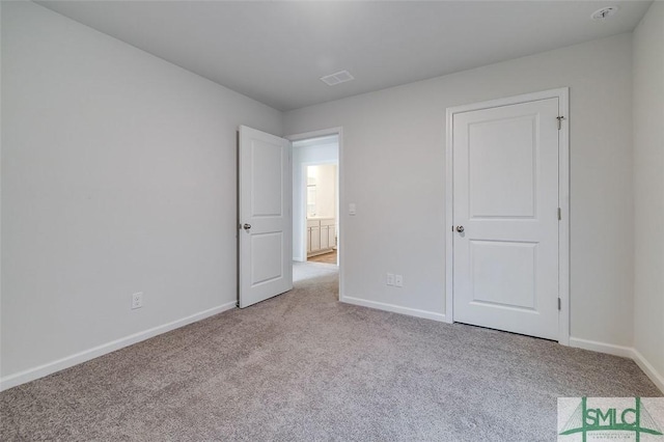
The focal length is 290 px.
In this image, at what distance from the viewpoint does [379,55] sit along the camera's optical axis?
2428 millimetres

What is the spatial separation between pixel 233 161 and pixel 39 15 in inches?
67.2

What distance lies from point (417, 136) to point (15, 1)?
306 cm

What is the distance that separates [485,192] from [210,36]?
2.60m

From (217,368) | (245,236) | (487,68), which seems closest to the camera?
(217,368)

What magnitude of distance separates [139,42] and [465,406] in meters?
3.35

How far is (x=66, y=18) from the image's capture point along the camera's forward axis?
6.45 feet

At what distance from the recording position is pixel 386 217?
3.12 m

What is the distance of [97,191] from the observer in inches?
83.7

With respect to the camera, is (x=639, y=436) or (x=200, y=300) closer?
(x=639, y=436)

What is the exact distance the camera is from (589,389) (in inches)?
67.9

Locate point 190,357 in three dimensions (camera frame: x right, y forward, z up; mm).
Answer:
(-1039, 2127, -1001)

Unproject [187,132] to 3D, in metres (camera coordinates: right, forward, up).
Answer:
(-1.37, 2.74, 0.84)

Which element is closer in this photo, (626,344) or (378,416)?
(378,416)

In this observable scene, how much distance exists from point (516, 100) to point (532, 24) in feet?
1.92

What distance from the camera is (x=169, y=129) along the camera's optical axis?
2588 millimetres

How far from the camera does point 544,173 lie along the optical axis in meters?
2.37

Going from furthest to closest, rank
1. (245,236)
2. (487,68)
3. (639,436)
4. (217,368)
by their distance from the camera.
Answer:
(245,236) → (487,68) → (217,368) → (639,436)

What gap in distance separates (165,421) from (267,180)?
8.33 feet

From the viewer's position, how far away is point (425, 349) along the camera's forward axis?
7.40 feet

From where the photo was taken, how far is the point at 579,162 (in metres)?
2.25

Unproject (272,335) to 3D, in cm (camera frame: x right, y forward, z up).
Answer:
(-51, 250, -99)

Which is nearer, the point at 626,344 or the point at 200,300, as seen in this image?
the point at 626,344
